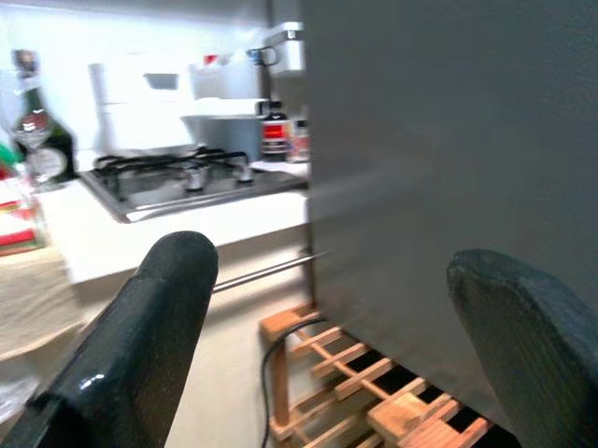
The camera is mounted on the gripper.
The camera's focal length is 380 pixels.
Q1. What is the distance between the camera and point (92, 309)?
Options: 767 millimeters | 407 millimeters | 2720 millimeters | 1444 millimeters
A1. 407 millimeters

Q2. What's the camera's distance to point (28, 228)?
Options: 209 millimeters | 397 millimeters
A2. 397 millimeters

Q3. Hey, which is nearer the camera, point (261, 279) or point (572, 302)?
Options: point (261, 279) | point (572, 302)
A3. point (572, 302)

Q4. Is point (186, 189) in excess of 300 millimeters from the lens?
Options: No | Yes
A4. Yes

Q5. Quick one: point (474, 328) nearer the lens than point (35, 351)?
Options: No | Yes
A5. Yes

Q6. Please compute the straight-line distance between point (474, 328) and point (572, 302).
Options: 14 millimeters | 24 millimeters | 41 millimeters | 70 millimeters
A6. 24 millimeters

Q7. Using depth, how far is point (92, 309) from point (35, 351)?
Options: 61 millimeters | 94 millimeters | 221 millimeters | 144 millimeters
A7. 61 millimeters

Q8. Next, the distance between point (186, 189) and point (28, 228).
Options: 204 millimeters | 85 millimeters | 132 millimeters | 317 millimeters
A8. 204 millimeters

